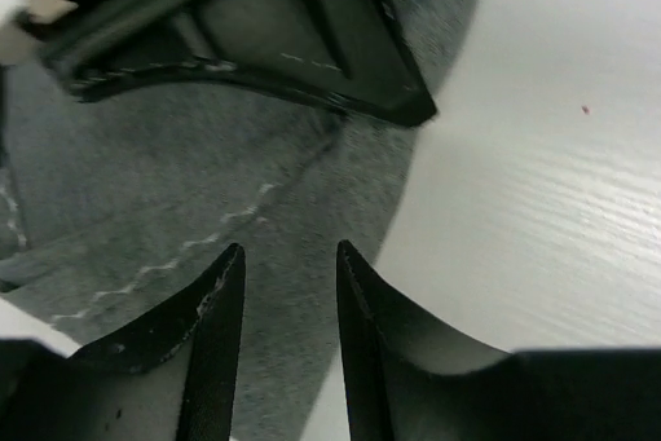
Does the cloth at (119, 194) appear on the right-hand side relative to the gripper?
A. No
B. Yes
A.
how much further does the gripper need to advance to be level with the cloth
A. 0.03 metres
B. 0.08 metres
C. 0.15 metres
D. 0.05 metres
B.
